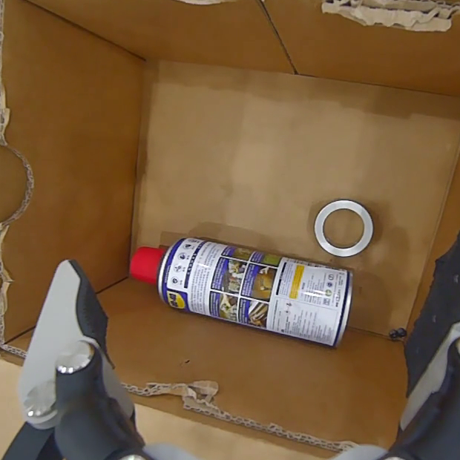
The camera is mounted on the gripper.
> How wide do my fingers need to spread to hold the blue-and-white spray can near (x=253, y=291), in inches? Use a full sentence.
The breadth of the blue-and-white spray can near (x=253, y=291) is about 2.4 inches.
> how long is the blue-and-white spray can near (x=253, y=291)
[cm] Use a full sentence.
The true length of the blue-and-white spray can near (x=253, y=291), not its pixel size, is 19.0 centimeters.
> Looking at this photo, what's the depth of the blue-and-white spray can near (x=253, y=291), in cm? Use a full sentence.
In this image, the depth of the blue-and-white spray can near (x=253, y=291) is roughly 27.9 centimeters.
